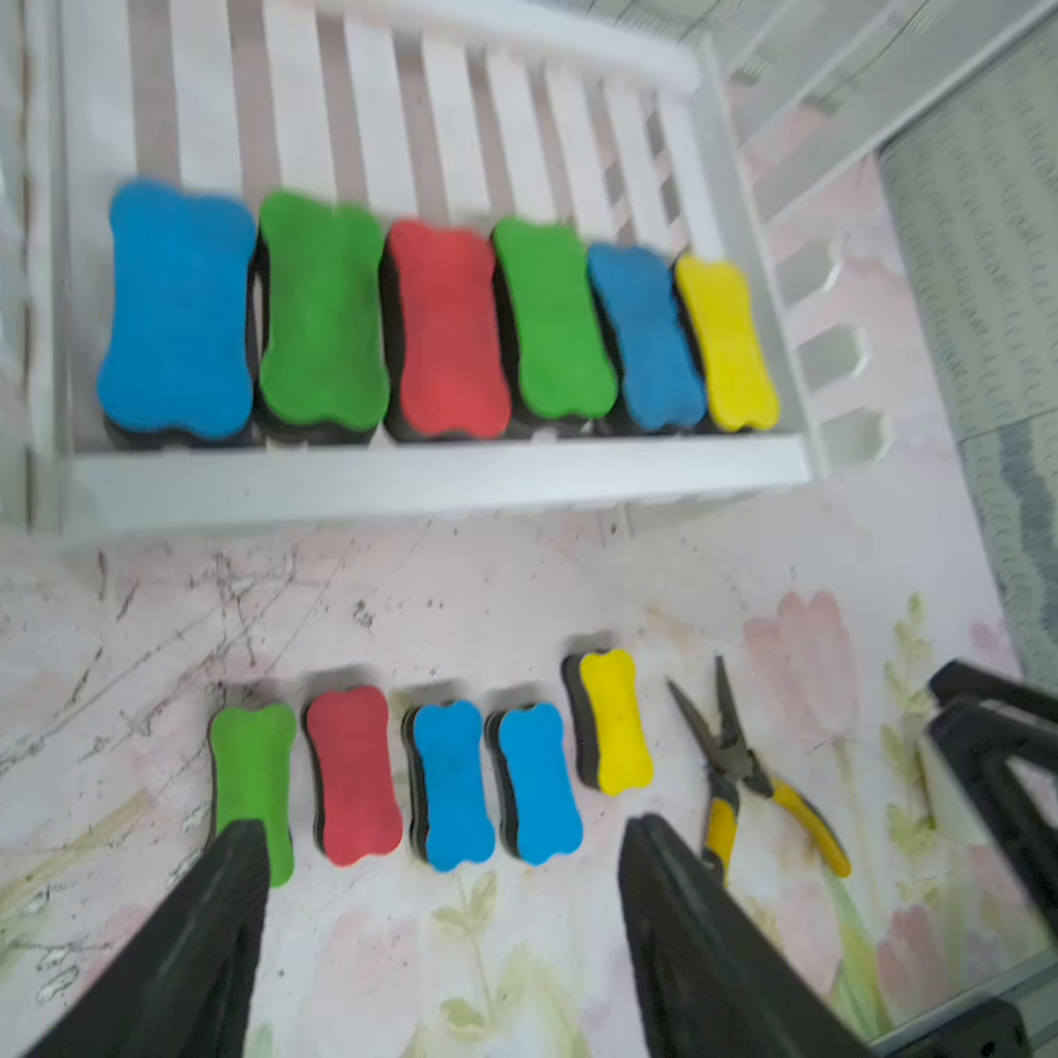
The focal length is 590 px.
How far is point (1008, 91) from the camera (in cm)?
57.5
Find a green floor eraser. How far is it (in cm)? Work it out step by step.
Position in the image: (254, 777)
Edge pixels: (213, 794), (288, 794)
Apparent span = 288 - 213 = 75 px
True span ~ 3.1 cm
Depth = focal length * true span / apparent span = 590 * 3.1 / 75 = 24.4 cm
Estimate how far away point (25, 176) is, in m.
0.153
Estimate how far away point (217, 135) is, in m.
0.198
